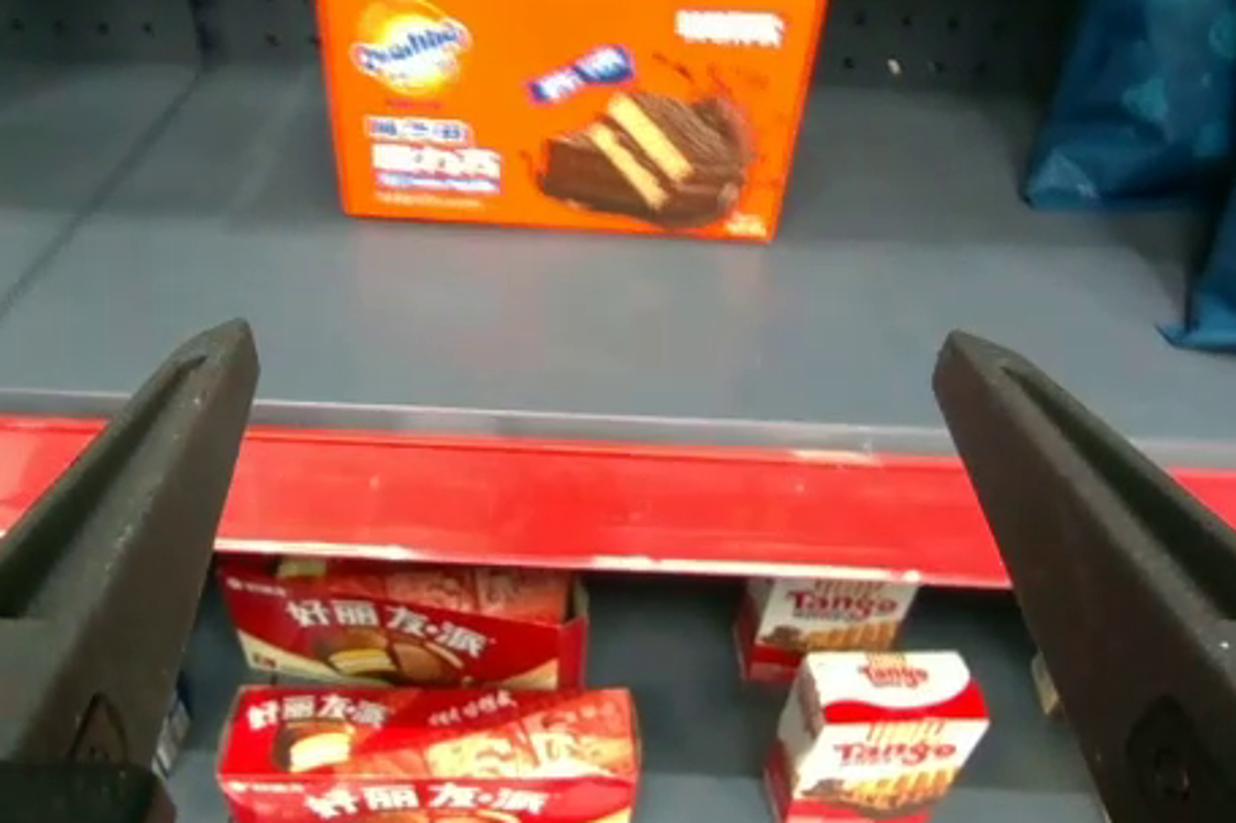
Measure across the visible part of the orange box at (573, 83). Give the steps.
True size ≈ 19.0 cm
Endpoints: (323, 68), (803, 98)
Size in pixels = √((803 - 323)² + (98 - 68)²) = 481 px
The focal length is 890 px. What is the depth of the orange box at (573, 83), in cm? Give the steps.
Depth = focal length · true size / size in pixels = 890 · 19.0 / 481 = 35.2 cm
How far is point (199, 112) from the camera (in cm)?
45.8
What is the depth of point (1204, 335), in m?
0.316
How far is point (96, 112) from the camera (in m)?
0.457
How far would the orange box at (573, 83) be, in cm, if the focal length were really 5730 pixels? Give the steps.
Depth = focal length · true size / size in pixels = 5730 · 19.0 / 481 = 226.3 cm
